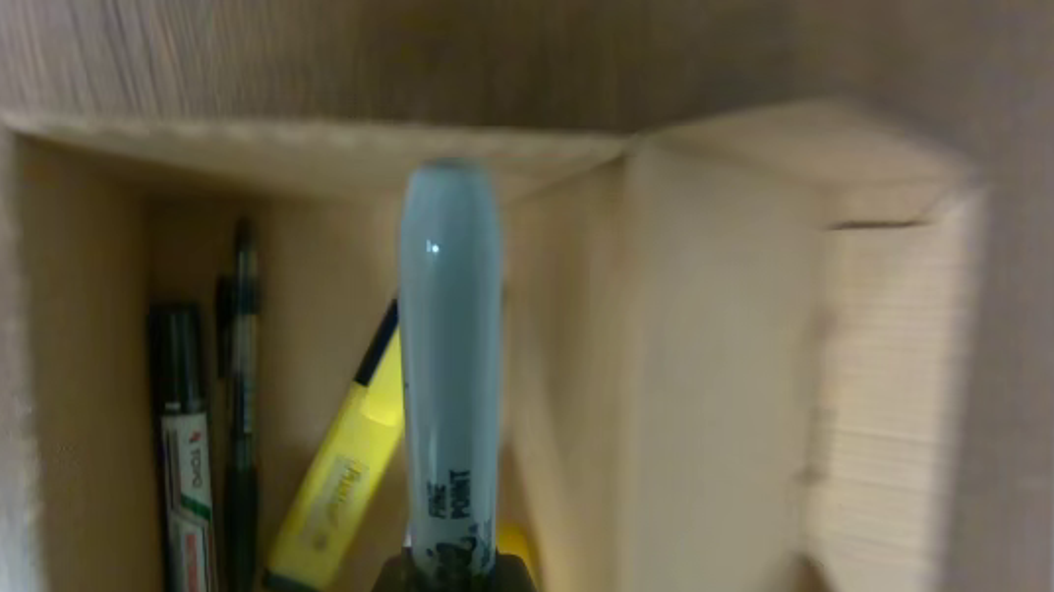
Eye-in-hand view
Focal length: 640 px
What's the grasp width for the black cap near <174, 317>? Roughly is fine.
15 mm
how big is the black cap near <174, 317> lengthwise
Roughly is fine.
37 mm
